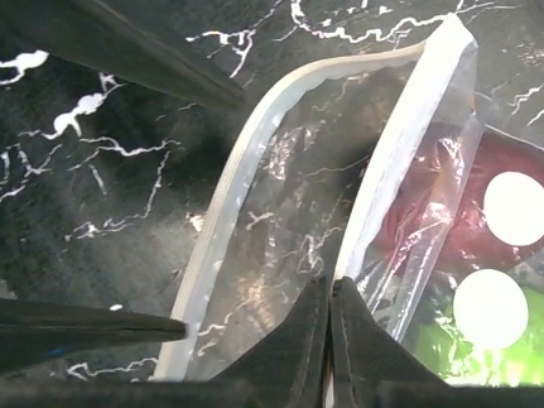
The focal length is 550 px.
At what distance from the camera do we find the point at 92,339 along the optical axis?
0.495 ft

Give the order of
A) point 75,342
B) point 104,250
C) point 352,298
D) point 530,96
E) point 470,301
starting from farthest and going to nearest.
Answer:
1. point 104,250
2. point 530,96
3. point 470,301
4. point 75,342
5. point 352,298

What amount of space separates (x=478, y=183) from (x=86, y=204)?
19.7 centimetres

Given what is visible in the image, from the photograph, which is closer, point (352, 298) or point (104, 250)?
point (352, 298)

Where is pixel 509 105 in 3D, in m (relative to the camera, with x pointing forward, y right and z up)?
(0.273, 0.124, 0.051)

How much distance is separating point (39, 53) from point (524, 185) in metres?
0.235

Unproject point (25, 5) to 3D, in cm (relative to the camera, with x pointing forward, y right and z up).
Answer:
(15.3, -6.4, 5.2)

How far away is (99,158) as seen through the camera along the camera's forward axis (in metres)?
0.290

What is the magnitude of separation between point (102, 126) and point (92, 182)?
0.095 ft

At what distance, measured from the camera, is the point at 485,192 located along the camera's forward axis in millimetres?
196

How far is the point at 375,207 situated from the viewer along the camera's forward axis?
149mm

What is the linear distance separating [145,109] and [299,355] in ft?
0.716

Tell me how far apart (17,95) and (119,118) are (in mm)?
51

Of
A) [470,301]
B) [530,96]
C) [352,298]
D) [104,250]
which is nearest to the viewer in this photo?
[352,298]

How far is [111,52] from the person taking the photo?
0.554ft

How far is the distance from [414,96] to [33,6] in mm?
104

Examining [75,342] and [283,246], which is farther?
[283,246]

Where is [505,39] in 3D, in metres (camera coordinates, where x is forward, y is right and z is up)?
(0.268, 0.119, 0.084)

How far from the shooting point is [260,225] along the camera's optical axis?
0.951 ft

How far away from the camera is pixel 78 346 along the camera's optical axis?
0.148 metres

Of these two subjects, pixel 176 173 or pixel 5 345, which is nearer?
pixel 5 345

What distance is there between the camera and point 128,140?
0.944 feet

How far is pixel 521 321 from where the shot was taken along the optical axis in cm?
19.1
